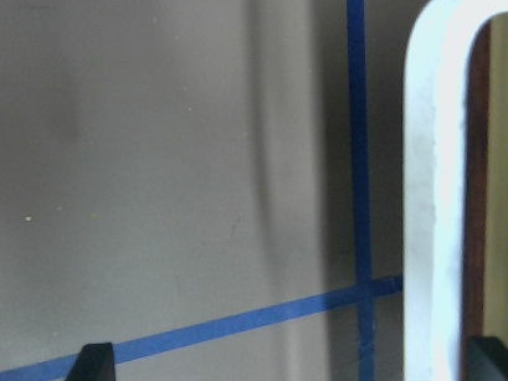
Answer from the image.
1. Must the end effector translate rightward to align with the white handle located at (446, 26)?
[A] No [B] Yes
[B] Yes
